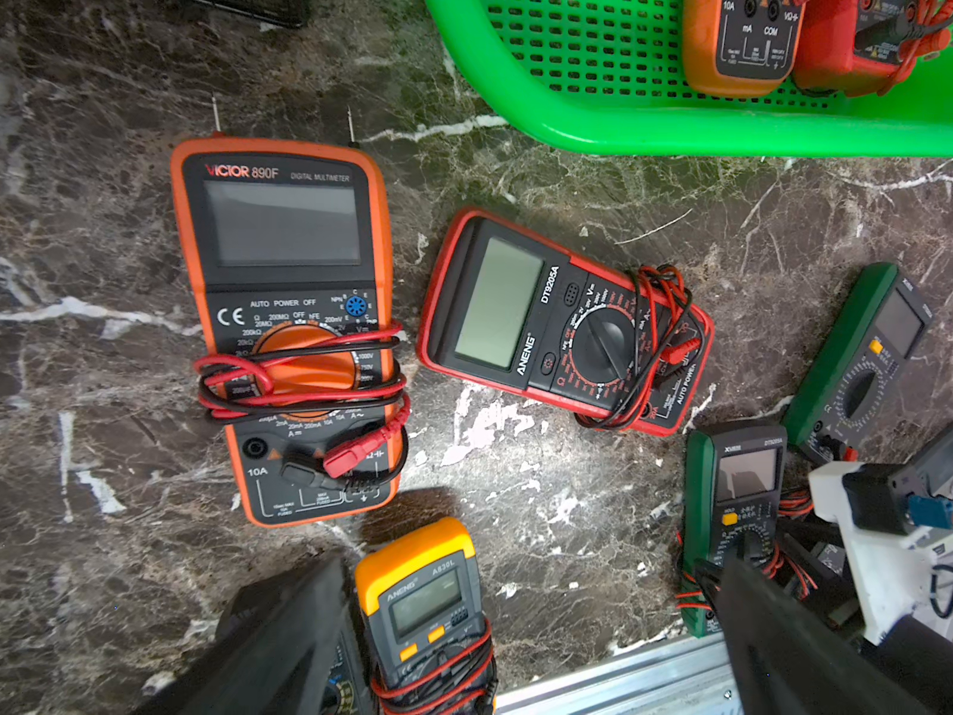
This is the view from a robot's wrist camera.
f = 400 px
<question>wrist camera vertical offset from the gripper axis to the green basket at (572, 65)</question>
<answer>Up: 12.4 cm.</answer>
<question>Is the red multimeter at (533, 323) within a radius of 30 cm around the gripper fingertips? Return a boolean.</question>
<answer>True</answer>
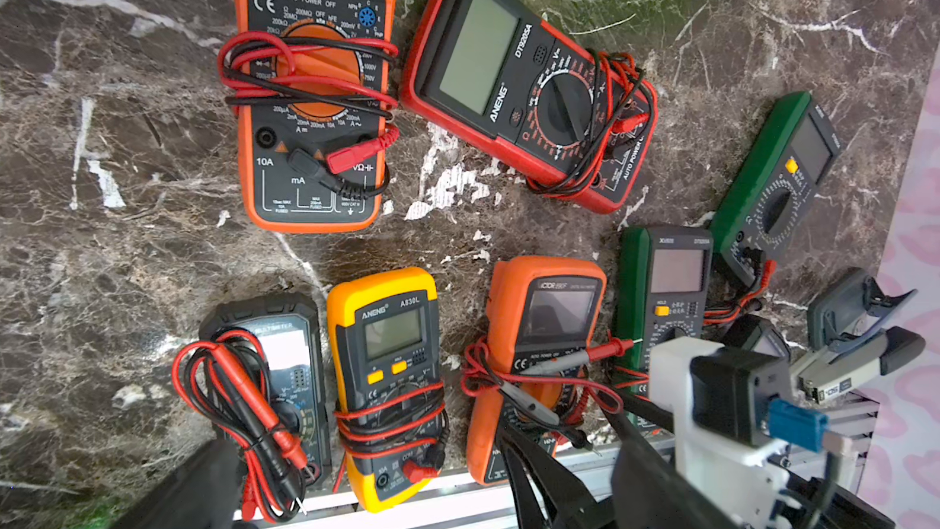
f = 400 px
<question>wrist camera vertical offset from the gripper axis to the red multimeter at (498, 79)</question>
<answer>Up: 5.8 cm.</answer>
<question>Is the black multimeter at (281, 318) within a radius of 40 cm around the gripper fingertips? Return a boolean.</question>
<answer>True</answer>
